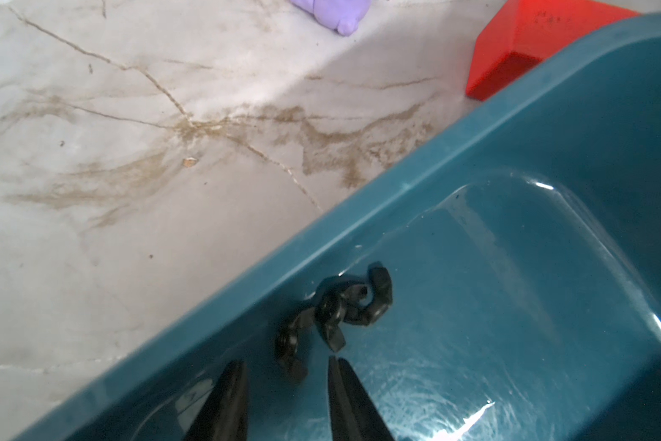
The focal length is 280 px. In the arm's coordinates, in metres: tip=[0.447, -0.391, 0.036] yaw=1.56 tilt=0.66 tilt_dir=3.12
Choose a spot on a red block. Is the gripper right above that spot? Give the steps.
Red block: pixel (544, 17)
Spot straight below the gripper: (289, 363)
Offset right in the image ~ 0.088 m
Offset up in the image ~ 0.112 m
Image right, in the arm's axes = (cos(yaw), sin(yaw)) = (cos(1.56), sin(1.56)) = (0.011, 1.000)
Image up, in the arm's axes = (-sin(yaw), cos(yaw)) = (-1.000, 0.011)
Move = offset right * image right + offset up * image up = 0.088 * (0.011, 1.000) + 0.112 * (-1.000, 0.011) = (-0.111, 0.089) m
New position = tip + move = (0.447, -0.391) + (-0.111, 0.089) = (0.336, -0.302) m
Distance to move = sqrt((-0.111)**2 + 0.089**2) = 0.142 m
Lined up (within 0.02 m)? 0.142 >= 0.02, so no
